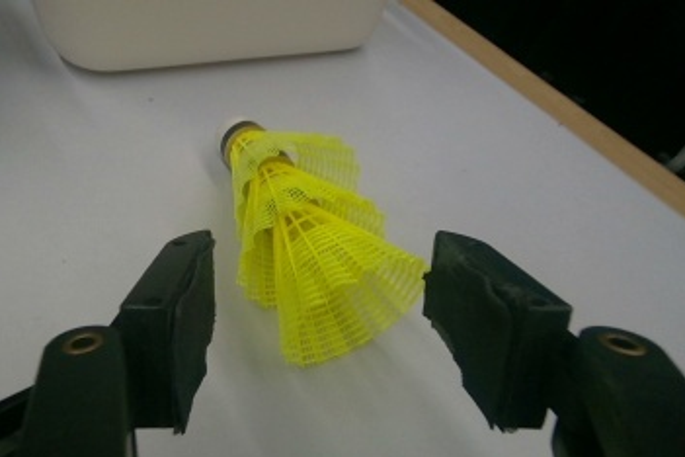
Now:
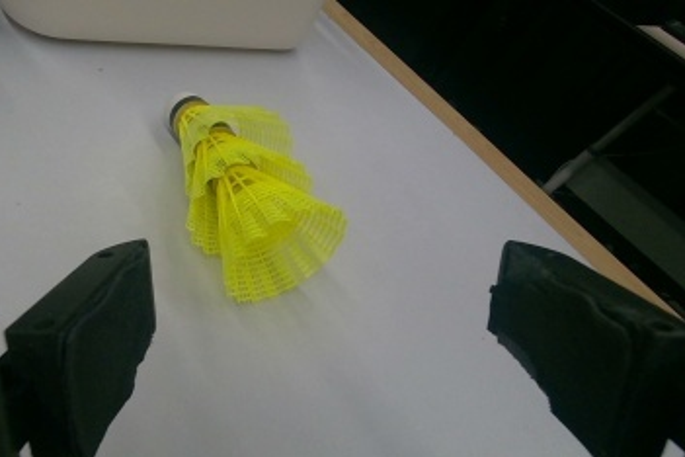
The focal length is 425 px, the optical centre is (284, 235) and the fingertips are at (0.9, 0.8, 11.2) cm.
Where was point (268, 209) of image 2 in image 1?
[329, 266]
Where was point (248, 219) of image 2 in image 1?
[306, 279]
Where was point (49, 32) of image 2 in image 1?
[100, 66]
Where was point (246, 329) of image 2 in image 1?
[312, 397]
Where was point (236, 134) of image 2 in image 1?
[294, 163]
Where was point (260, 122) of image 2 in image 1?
[321, 147]
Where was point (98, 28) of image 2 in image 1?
[146, 55]
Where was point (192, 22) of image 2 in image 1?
[243, 35]
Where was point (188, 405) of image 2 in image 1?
out of view
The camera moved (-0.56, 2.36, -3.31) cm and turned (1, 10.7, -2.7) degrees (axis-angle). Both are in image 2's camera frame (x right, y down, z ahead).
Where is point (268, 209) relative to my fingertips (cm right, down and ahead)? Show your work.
Match in image 1: (329, 266)
Lens distortion: small
Corrected for the turn = (329, 266) rotated by (-1, -10.7, 2.7) degrees = (248, 274)
Shift in y = 274 - 209 = 65 px
Pixels from centre = 274 - 235 = 39 px
Depth = (focal length * move down - pixels from centre * move ahead) / shift = (425 * 2.36 - 39 * (-3.31)) / 65 = (1003 - (-129.09)) / 65 = 1132.09 / 65 = 17.4 cm
Right of the camera = (x - centre x) * depth / focal length = (268 - 284) * 17.4 / 425 = -0.7 cm
Down from the camera = (y - centre y) * depth / focal length = (209 - 235) * 17.4 / 425 = -1.1 cm
From the fingertips = (right, down, depth) - fingertips = (-0.7, -1.1, 17.4) - (0.9, 0.8, 11.2) = (-1.6, -1.9, 6.2) cm
Between the fingers? no
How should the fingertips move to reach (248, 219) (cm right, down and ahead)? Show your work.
Match in image 1: (306, 279)
Lens distortion: small
Corrected for the turn = (306, 279) rotated by (-1, -10.7, 2.7) degrees = (224, 286)
Shift in y = 286 - 219 = 67 px
Pixels from centre = 286 - 235 = 51 px
Depth = (focal length * move down - pixels from centre * move ahead) / shift = (425 * 2.36 - 51 * (-3.31)) / 67 = (1003 - (-168.81)) / 67 = 1171.81 / 67 = 17.5 cm
Right of the camera = (x - centre x) * depth / focal length = (248 - 284) * 17.5 / 425 = -1.5 cm
Down from the camera = (y - centre y) * depth / focal length = (219 - 235) * 17.5 / 425 = -0.7 cm
From the fingertips = (right, down, depth) - fingertips = (-1.5, -0.7, 17.5) - (0.9, 0.8, 11.2) = (-2.4, -1.5, 6.3) cm
Between the fingers? no
